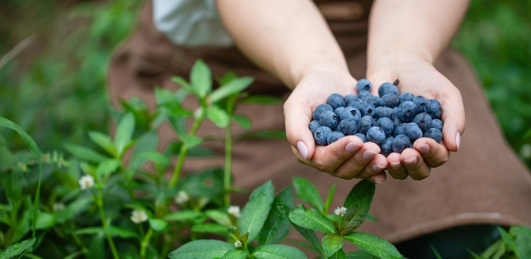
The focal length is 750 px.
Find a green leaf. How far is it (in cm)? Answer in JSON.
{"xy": [256, 210], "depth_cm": 66.7}
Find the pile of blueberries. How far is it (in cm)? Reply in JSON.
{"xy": [377, 117], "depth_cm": 68.6}
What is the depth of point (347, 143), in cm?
60.6
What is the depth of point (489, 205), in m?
0.864
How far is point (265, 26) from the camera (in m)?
0.801
